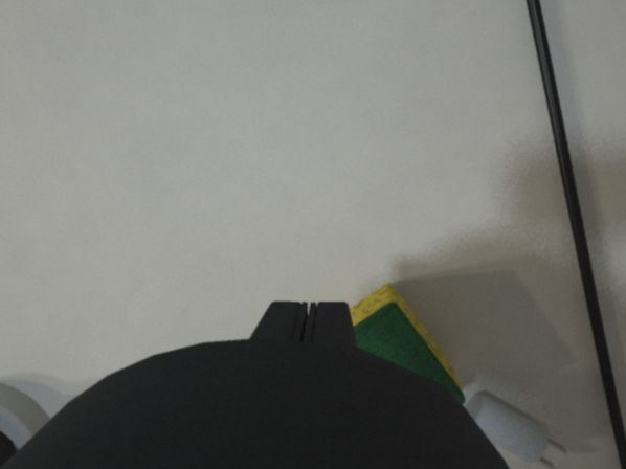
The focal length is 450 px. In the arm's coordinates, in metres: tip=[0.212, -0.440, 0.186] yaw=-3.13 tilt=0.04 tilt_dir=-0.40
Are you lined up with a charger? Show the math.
Charger: at (511, 430)
Going straight down, the gripper lands at: (334, 244)
Offset right in the picture ≈ 0.105 m
Offset up in the picture ≈ -0.105 m
Picture right, in the arm's axes = (cos(yaw), sin(yaw)) = (cos(-3.13), sin(-3.13)) = (-1.000, -0.012)
Picture up, in the arm's axes = (-sin(yaw), cos(yaw)) = (0.012, -1.000)
Move = offset right · picture right + offset up · picture up = 0.105 · (-1.000, -0.012) + (-0.105) · (0.012, -1.000) = (-0.106, 0.104) m
Goal = tip + move = (0.212, -0.440) + (-0.106, 0.104) = (0.106, -0.336) m
Distance to move = √((-0.106)² + 0.104²) = 0.148 m
Lined up (within 0.02 m)? 0.148 ≥ 0.02, so no
